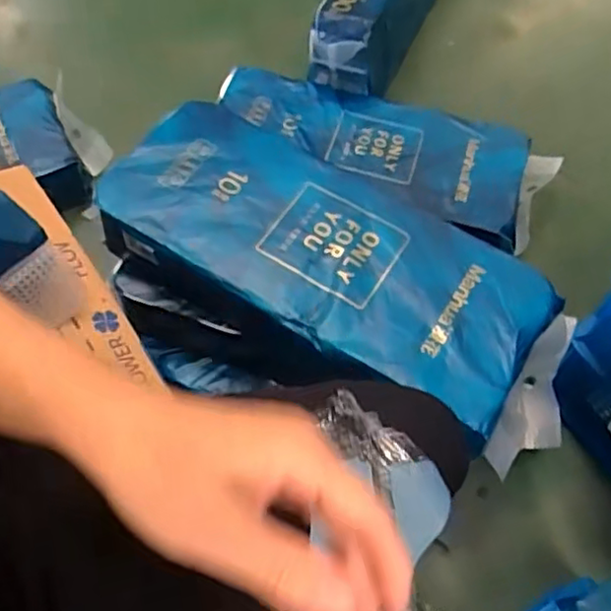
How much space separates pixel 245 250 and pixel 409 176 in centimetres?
40.9

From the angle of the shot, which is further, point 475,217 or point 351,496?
point 475,217

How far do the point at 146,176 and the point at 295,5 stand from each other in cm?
84.1

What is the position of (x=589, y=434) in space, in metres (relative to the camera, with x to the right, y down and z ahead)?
(0.409, 0.185, 0.934)

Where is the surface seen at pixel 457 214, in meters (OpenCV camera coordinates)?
(0.244, -0.146, 1.040)

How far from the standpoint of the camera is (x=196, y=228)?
80.6 cm

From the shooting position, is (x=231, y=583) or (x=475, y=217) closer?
(x=231, y=583)

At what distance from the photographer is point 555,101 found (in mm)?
1566

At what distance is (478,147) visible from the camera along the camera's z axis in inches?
43.10

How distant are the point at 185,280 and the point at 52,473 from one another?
491 mm

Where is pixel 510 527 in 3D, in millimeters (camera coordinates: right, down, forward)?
(303, 328, 958)

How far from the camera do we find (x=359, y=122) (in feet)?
3.73

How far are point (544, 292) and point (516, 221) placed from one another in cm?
32.5

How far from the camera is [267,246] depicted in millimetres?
790

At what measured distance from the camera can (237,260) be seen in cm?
78.6

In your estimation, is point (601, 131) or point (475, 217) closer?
point (475, 217)

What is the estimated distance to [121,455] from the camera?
0.24 m

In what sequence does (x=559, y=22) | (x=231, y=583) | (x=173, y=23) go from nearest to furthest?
1. (x=231, y=583)
2. (x=559, y=22)
3. (x=173, y=23)

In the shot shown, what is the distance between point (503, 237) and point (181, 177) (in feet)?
1.71

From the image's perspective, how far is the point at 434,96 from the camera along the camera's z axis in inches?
59.92

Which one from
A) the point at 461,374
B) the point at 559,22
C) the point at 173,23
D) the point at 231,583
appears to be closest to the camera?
the point at 231,583

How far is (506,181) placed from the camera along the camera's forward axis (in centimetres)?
107.1

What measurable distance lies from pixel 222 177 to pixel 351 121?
397 mm
